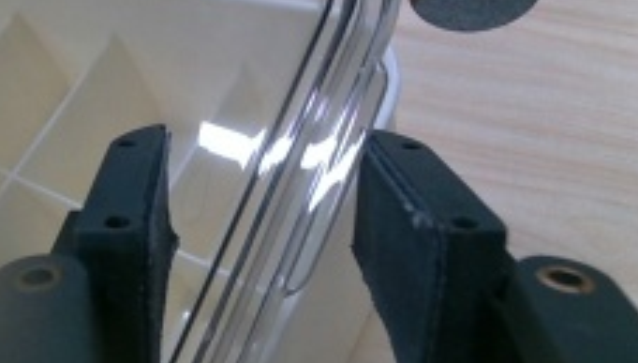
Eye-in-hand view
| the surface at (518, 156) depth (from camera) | 21cm |
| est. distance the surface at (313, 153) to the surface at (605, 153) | 12cm |
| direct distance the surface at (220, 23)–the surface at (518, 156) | 11cm |
